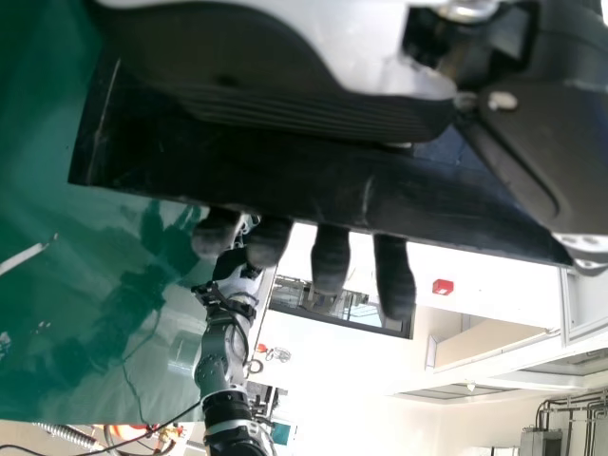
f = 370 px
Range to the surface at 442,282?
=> 132.4cm
